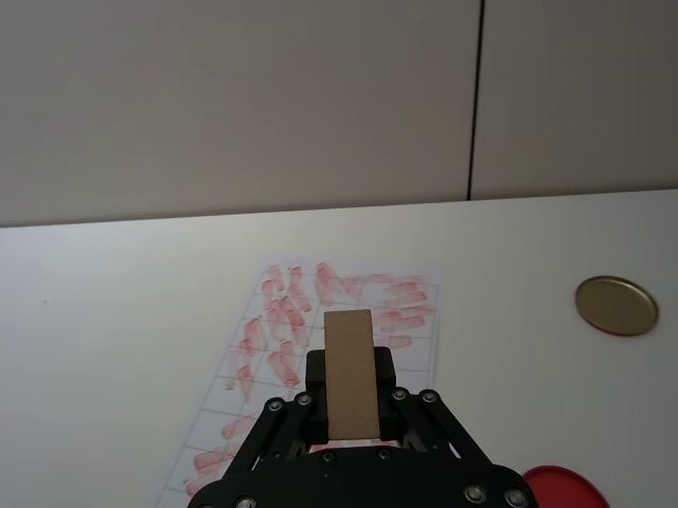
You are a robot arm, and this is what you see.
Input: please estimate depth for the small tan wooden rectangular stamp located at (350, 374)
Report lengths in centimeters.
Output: 15.2 cm
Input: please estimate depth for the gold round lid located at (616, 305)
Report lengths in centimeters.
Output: 37.0 cm
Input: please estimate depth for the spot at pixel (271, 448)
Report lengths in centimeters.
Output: 13.1 cm
